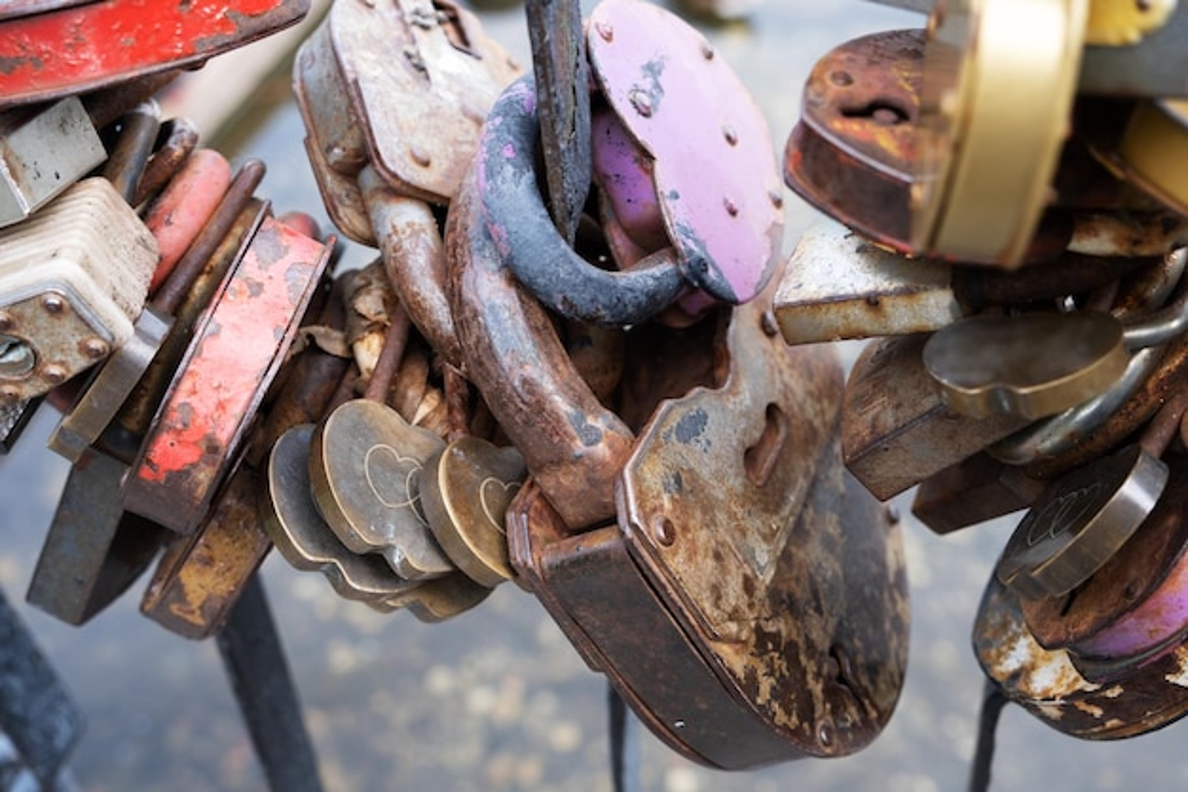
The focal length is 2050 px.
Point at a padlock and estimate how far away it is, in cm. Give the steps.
Location: (748, 563)
Edge pixels: (733, 312), (752, 764)
Size in pixels = √((752 − 733)² + (764 − 312)²) = 452 px
Real size ≈ 8.9 cm
Distance from the camera = focal length × real size / size in pixels = 2050 × 8.9 / 452 = 40.4 cm
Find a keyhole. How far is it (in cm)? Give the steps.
Location: (767, 447)
Edge pixels: (754, 483), (779, 405)
Size in pixels = √((779 − 754)² + (483 − 405)²) = 82 px
Real size ≈ 1.7 cm
Distance from the camera = focal length × real size / size in pixels = 2050 × 1.7 / 82 = 42.5 cm
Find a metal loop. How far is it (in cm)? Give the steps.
Location: (541, 236)
Edge pixels: (482, 133), (629, 323)
Size in pixels = √((629 − 482)² + (323 − 133)²) = 240 px
Real size ≈ 4.5 cm
Distance from the camera = focal length × real size / size in pixels = 2050 × 4.5 / 240 = 38.4 cm
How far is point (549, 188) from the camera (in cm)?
38.9
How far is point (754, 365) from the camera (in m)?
0.430
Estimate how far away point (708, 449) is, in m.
0.403
